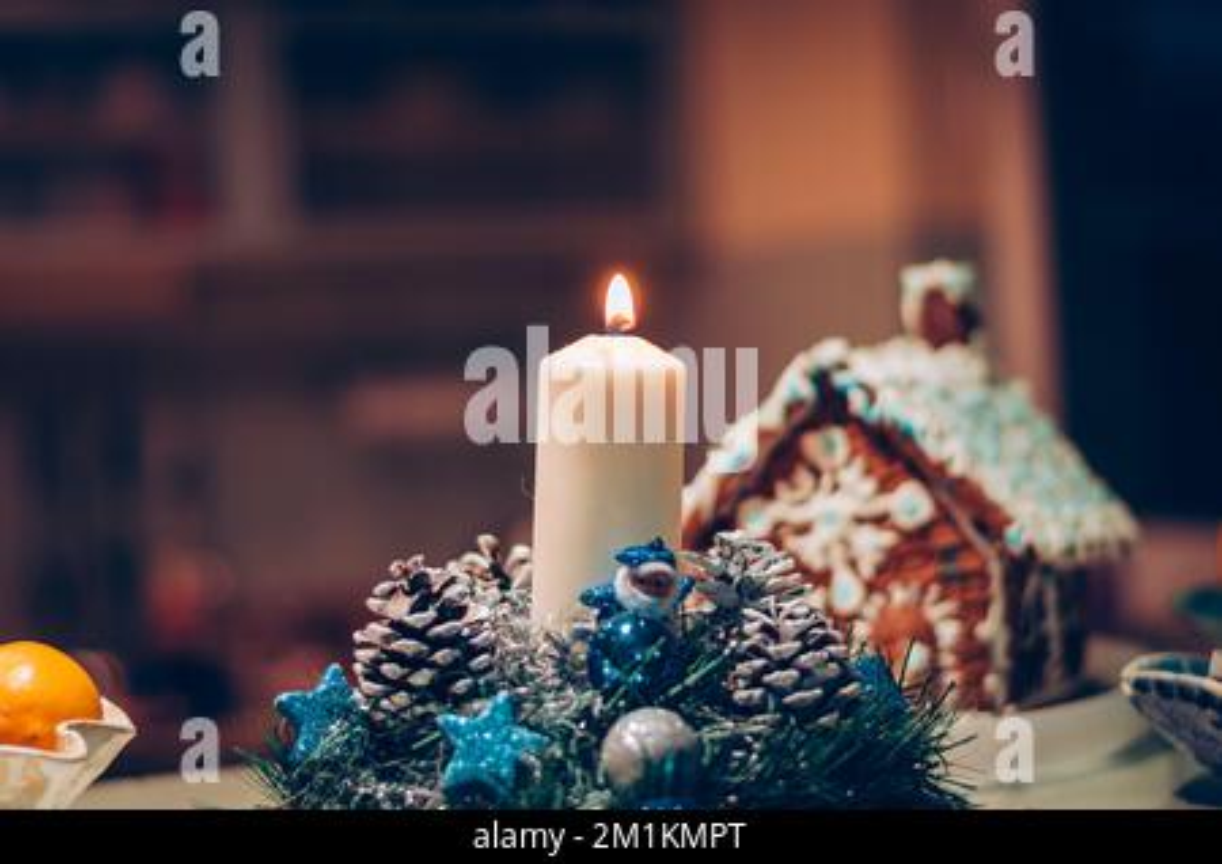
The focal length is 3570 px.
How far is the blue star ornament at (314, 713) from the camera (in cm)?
142.2
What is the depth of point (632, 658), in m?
1.386
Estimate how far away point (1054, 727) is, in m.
1.601
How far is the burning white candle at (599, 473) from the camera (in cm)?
145.0
